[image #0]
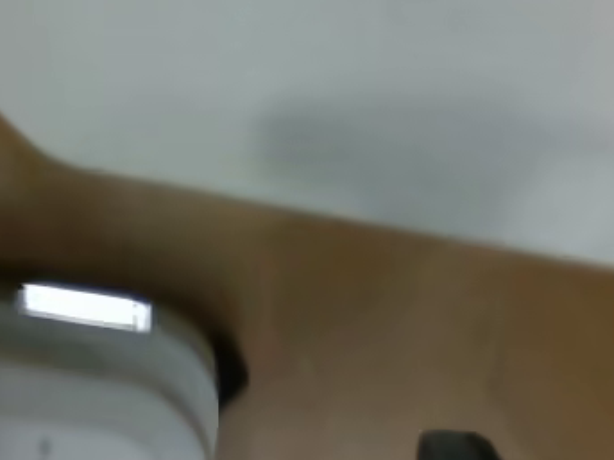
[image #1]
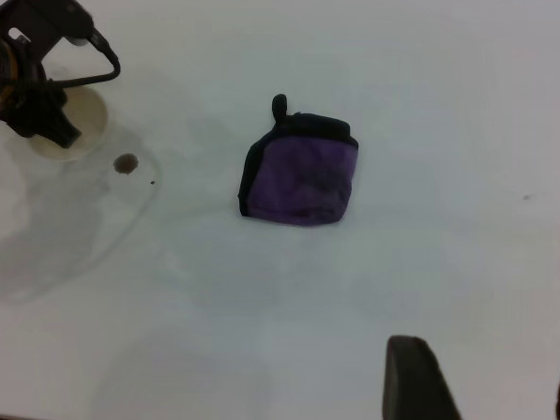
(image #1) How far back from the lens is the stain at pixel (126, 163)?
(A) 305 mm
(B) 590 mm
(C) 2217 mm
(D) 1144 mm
(B) 590 mm
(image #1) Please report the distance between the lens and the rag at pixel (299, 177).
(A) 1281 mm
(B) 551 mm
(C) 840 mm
(B) 551 mm
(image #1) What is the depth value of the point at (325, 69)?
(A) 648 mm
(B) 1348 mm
(A) 648 mm
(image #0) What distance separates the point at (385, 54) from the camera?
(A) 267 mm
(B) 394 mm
(B) 394 mm
